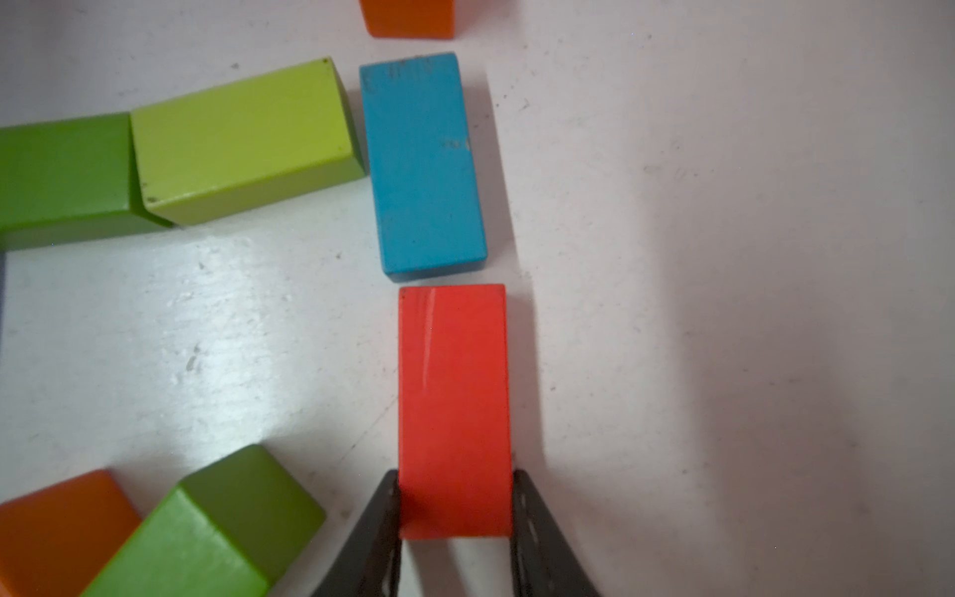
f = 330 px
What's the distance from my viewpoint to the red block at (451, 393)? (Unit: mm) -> about 87 mm
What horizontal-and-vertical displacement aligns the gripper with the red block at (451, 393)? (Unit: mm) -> left: 3 mm, up: 28 mm
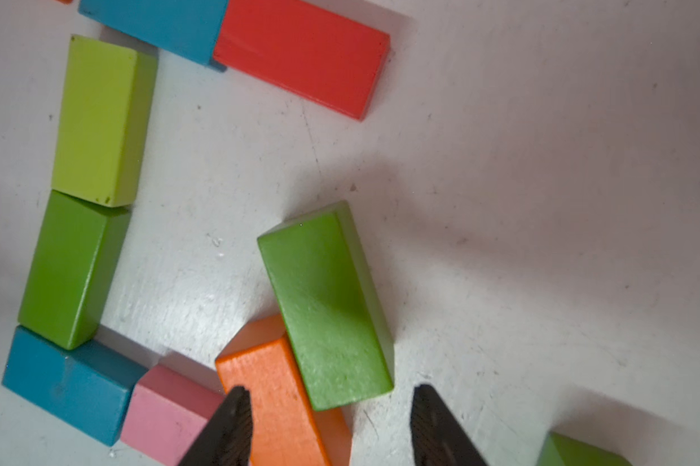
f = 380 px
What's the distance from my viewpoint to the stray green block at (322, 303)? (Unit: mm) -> about 128 mm
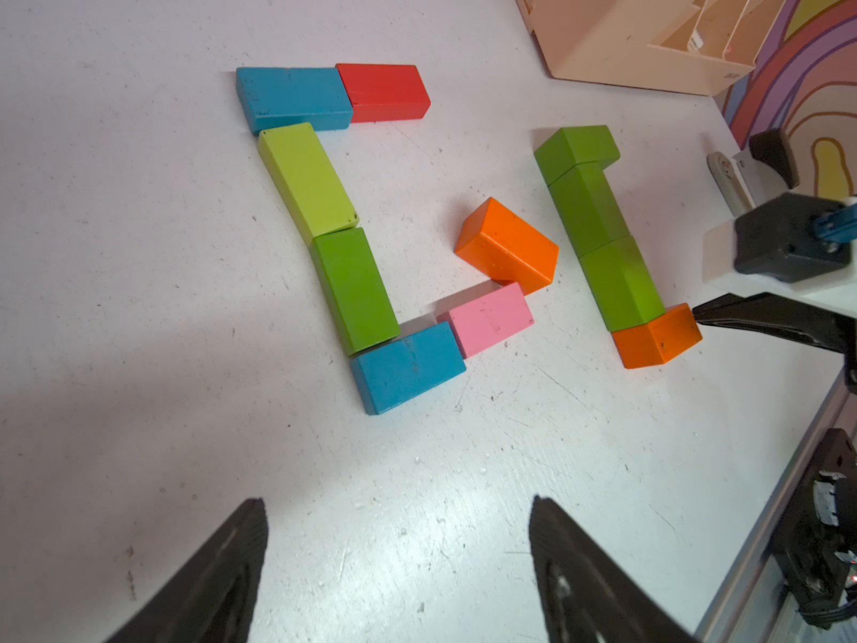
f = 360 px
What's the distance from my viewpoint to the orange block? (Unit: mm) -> about 223 mm
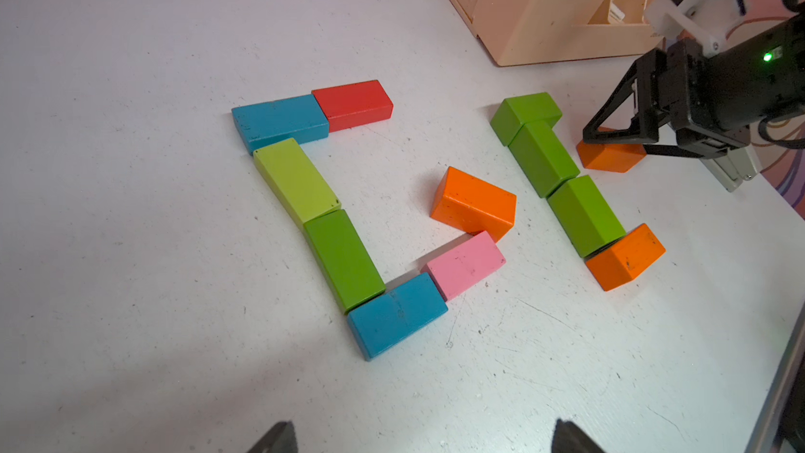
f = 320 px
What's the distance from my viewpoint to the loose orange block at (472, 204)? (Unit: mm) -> about 239 mm
